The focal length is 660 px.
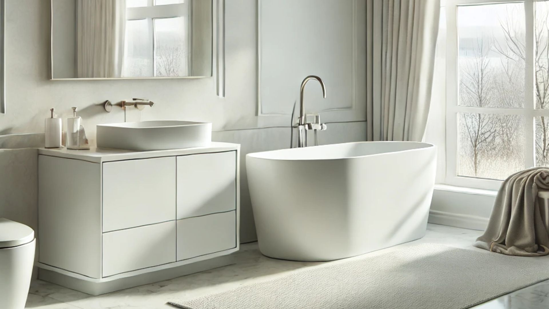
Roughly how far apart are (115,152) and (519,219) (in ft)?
8.06

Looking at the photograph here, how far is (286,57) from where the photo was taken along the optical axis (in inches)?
185

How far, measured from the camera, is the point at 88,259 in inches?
124

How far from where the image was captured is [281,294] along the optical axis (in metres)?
3.18

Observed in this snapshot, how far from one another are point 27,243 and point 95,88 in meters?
1.12

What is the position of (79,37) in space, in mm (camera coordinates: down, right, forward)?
(-621, -1033, 3469)

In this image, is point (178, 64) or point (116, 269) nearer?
point (116, 269)

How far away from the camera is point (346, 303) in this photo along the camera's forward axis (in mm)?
3020

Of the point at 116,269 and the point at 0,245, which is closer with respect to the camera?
the point at 0,245

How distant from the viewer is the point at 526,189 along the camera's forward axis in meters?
3.99

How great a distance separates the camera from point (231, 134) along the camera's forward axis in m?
4.32

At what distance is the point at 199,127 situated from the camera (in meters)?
3.54

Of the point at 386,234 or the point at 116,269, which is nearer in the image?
the point at 116,269

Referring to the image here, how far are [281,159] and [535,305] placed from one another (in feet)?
5.24

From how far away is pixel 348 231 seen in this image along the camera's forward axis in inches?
151

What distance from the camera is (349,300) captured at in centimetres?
306

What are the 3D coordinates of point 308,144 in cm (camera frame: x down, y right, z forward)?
(-7, 25, 482)

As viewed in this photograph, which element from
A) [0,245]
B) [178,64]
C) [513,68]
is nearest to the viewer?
[0,245]

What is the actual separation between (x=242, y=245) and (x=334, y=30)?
185 cm

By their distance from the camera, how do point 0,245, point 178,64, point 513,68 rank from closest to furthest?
point 0,245 → point 178,64 → point 513,68

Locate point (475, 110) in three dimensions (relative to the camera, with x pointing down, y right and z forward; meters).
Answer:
(-0.33, 1.51, 4.91)

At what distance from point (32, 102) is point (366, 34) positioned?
288 centimetres

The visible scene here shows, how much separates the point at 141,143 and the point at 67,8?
32.3 inches
